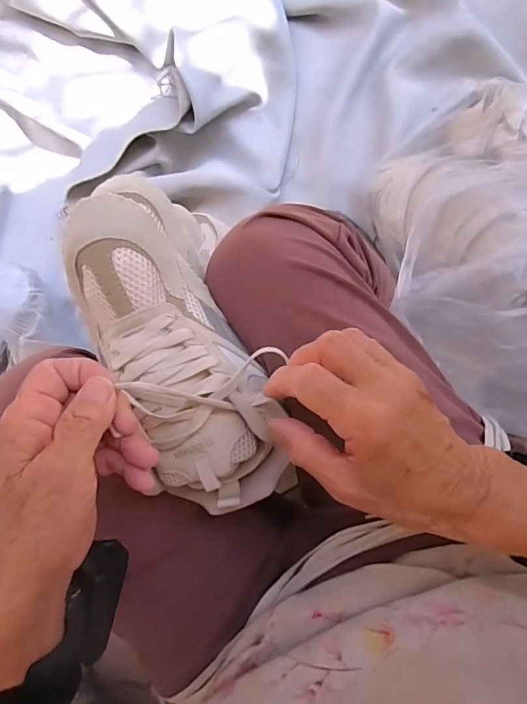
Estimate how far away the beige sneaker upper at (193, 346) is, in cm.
30.9
